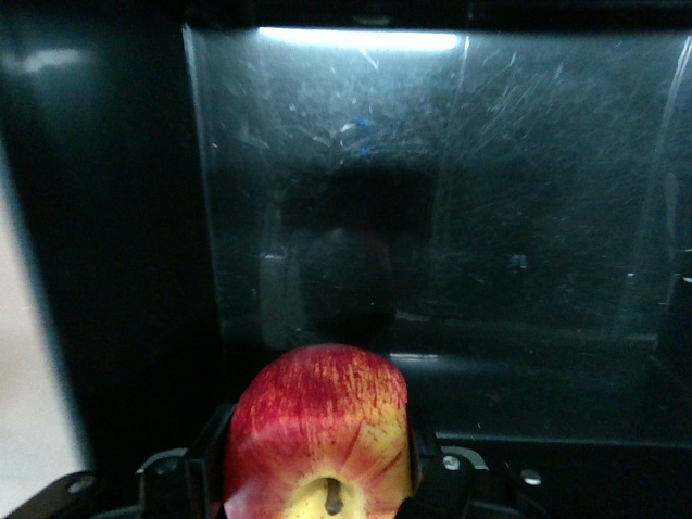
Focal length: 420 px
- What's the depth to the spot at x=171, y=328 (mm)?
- 176 mm.
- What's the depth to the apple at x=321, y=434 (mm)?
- 129 mm.
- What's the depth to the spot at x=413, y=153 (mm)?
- 187 mm.
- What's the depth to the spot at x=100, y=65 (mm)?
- 127 mm.
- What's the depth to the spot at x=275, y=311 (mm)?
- 219 mm.
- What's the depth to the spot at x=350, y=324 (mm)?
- 219 mm.
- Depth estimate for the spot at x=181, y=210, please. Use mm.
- 179 mm.
